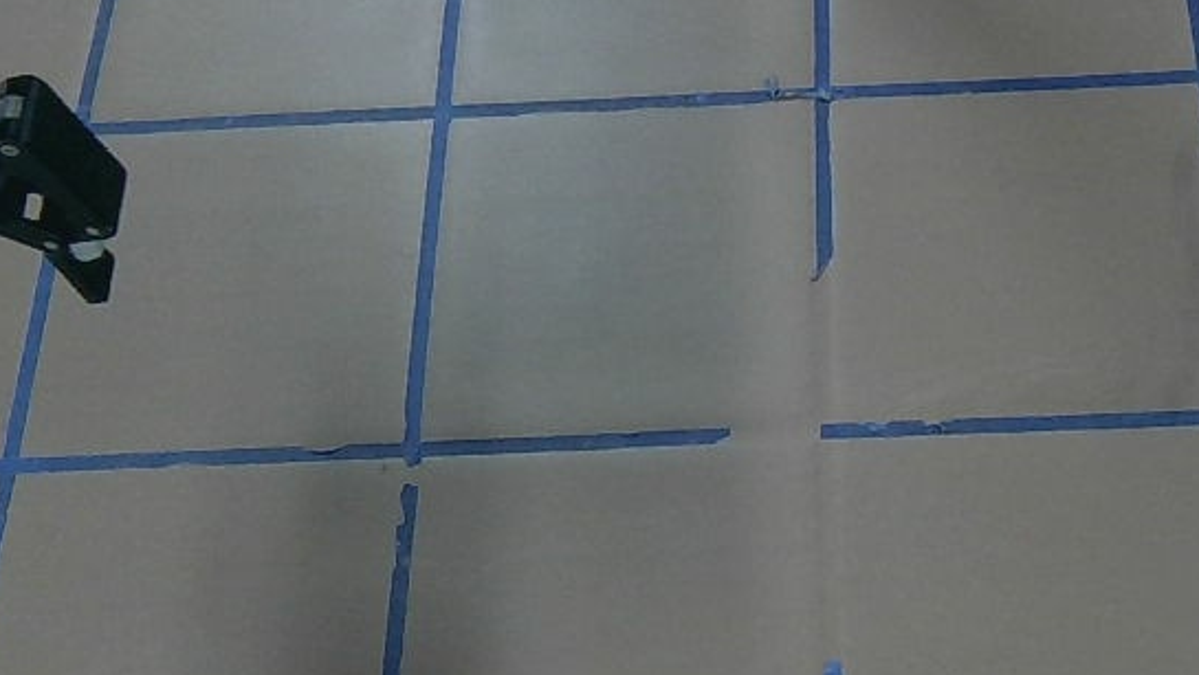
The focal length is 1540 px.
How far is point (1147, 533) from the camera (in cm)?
85.0
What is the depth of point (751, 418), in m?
0.893
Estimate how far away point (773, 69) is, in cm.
99.2
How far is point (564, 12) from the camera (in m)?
1.025
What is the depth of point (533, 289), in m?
0.939
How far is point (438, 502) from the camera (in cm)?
87.6
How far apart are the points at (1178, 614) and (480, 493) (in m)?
0.396
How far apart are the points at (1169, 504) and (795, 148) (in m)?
0.323
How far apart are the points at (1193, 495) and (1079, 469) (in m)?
0.065
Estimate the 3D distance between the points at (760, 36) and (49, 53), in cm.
48.0
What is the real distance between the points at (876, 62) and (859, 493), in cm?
30.1
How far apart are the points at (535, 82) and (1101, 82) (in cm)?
36.3
